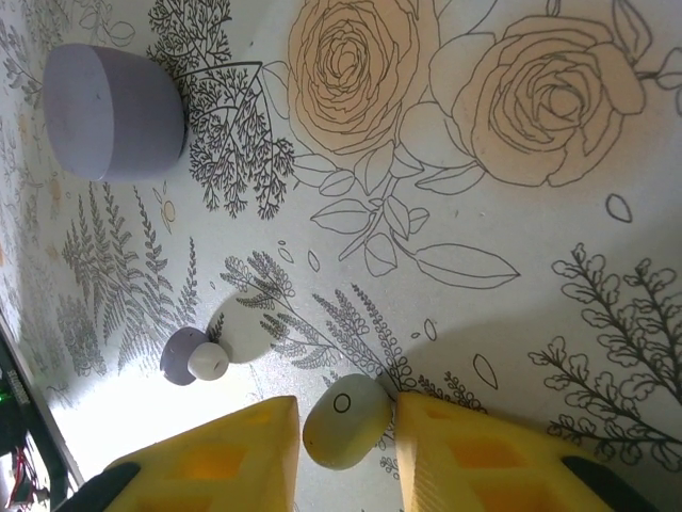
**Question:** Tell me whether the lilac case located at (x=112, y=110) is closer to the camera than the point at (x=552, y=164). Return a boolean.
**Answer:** false

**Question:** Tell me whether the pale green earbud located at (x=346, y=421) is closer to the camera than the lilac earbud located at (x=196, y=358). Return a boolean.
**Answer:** true

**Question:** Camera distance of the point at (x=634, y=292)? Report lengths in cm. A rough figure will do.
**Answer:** 6 centimetres

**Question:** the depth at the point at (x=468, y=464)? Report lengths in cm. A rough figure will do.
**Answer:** 7 centimetres

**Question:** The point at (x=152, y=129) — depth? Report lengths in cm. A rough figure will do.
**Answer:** 12 centimetres

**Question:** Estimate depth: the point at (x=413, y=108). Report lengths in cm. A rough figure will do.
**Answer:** 8 centimetres

